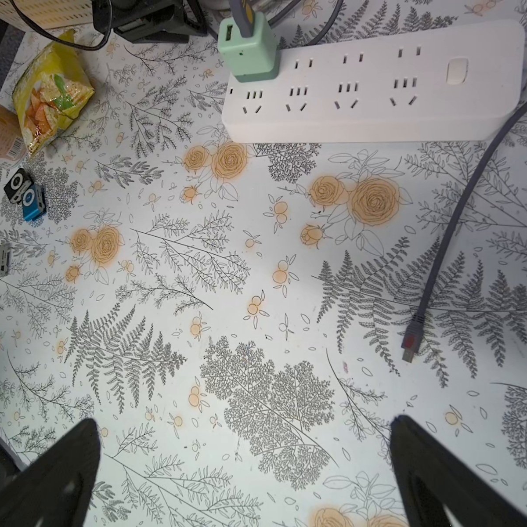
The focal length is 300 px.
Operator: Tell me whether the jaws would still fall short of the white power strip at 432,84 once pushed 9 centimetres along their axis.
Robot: yes
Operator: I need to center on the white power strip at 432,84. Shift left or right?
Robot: Aligning the TCP with the white power strip at 432,84 requires a shift to the right.
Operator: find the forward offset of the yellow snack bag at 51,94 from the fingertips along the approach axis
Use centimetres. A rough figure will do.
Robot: Along the tool axis, the yellow snack bag at 51,94 sits beyond the tool tip by 36 centimetres.
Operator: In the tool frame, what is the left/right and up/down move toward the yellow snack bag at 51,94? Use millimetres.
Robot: The alignment correction needed for the yellow snack bag at 51,94 in the end effector's frame is 245 millimetres to the left and 103 millimetres up.
